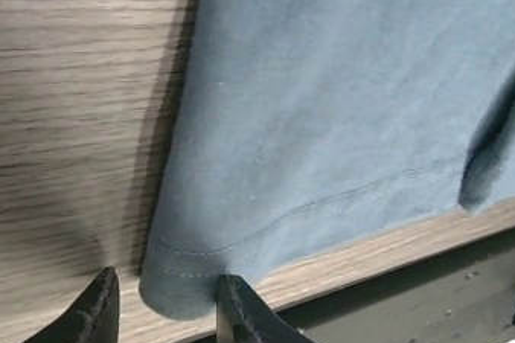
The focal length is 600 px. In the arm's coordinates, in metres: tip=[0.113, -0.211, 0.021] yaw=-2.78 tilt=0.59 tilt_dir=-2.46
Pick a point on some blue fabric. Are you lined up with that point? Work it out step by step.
Blue fabric: at (421, 2)
Going straight down, the gripper lands at: (167, 277)
Error right in the image ≈ 0.076 m
Error up in the image ≈ 0.055 m
Image right, in the arm's axes = (cos(yaw), sin(yaw)) = (cos(-2.78), sin(-2.78)) = (-0.935, -0.354)
Image up, in the arm's axes = (-sin(yaw), cos(yaw)) = (0.354, -0.935)
Move = error right × image right + error up × image up = 0.076 × (-0.935, -0.354) + 0.055 × (0.354, -0.935) = (-0.052, -0.078) m
Target = tip + move = (0.113, -0.211) + (-0.052, -0.078) = (0.061, -0.289) m
Distance to move = √((-0.052)² + (-0.078)²) = 0.094 m
Lined up (within 0.02 m)? 0.094 ≥ 0.02, so no
